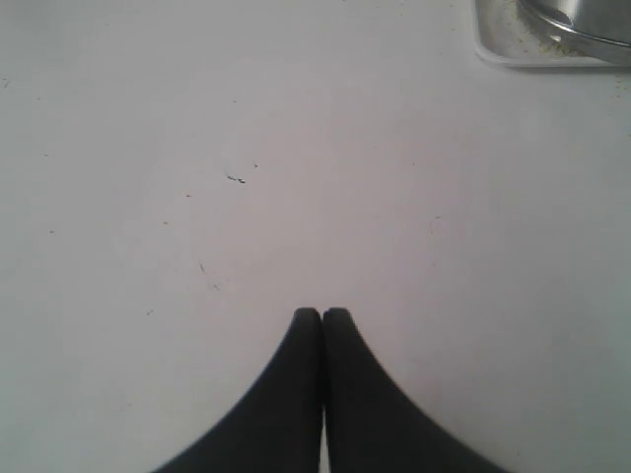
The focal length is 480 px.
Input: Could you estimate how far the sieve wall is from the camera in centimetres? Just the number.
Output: 35.2
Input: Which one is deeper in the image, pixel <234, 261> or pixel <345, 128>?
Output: pixel <345, 128>
